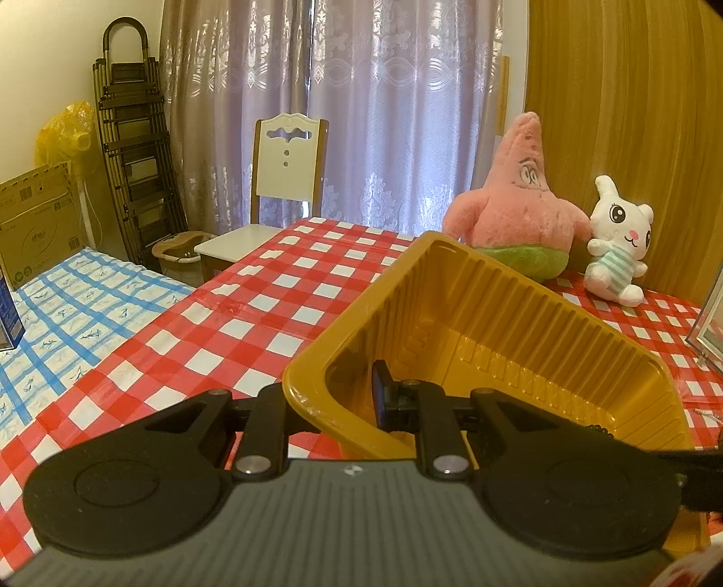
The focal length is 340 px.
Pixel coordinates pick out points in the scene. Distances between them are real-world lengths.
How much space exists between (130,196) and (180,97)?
63.6 cm

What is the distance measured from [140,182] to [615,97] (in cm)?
209.9

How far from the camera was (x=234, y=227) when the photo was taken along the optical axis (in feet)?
5.67

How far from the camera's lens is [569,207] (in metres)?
0.41

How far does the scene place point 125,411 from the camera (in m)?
0.21

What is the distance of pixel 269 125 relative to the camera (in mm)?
1365

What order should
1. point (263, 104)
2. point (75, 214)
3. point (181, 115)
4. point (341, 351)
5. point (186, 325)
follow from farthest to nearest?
point (181, 115), point (263, 104), point (75, 214), point (186, 325), point (341, 351)

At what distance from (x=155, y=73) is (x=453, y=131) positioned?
69.93 inches

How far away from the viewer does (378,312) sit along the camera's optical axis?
15.7cm

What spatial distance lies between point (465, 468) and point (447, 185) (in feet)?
4.52

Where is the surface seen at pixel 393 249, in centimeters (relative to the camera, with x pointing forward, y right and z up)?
(51.2, 6.1, 5.6)

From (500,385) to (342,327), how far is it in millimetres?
163

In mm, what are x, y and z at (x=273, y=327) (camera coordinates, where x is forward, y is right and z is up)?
(325, -78, -41)

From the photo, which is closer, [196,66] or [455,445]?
[455,445]

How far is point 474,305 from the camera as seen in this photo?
0.856 ft

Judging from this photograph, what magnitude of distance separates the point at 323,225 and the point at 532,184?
34.9 cm

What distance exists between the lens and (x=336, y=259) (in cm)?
46.8

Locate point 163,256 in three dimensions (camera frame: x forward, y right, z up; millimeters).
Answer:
(1561, -988, 154)

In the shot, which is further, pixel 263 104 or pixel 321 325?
pixel 263 104

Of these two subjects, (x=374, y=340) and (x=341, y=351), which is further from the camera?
(x=374, y=340)

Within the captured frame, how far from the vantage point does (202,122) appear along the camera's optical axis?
153.6 centimetres

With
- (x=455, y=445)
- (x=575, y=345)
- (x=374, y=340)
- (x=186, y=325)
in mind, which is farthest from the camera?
(x=186, y=325)

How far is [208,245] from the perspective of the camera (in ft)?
4.30
